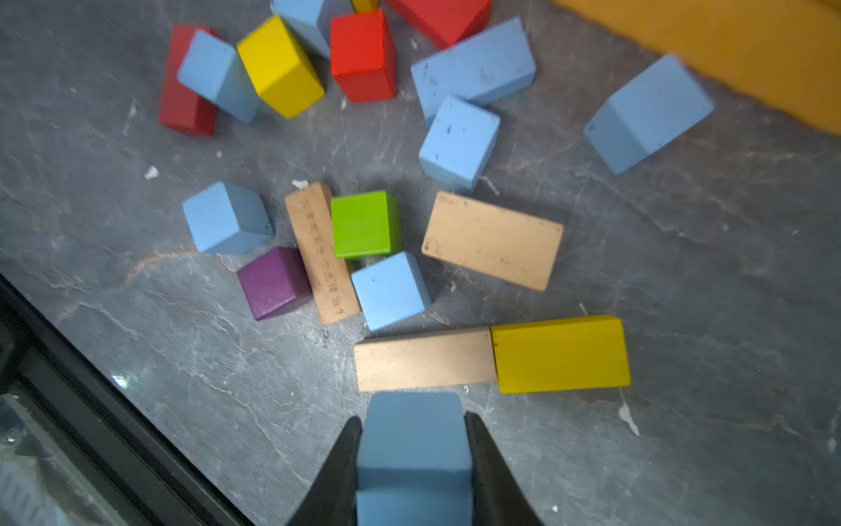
**Question:** Depth of the light-blue cube at column 661, row 103 from the viewer? No need to be exact. Say it as you would aloud.
**Answer:** Twelve centimetres.

**Question:** What's the real length of the blue block at column 486, row 68, longest dimension? No need to be exact. Say it as you would aloud.
**Answer:** Six centimetres.

**Question:** Along the viewing direction, how far away is the blue block at column 486, row 68? No need to be exact. Say it as you would aloud.
**Answer:** Fifteen centimetres.

**Question:** Judging from the image, how far is the blue block at column 486, row 68 from the blue cube at column 460, row 141? No need to be exact. Say it as you would aloud.
**Answer:** Five centimetres.

**Question:** What's the distance from my viewpoint to the blue cube at column 460, row 141? No need to be exact. Say it as you would aloud.
**Answer:** Fourteen centimetres.

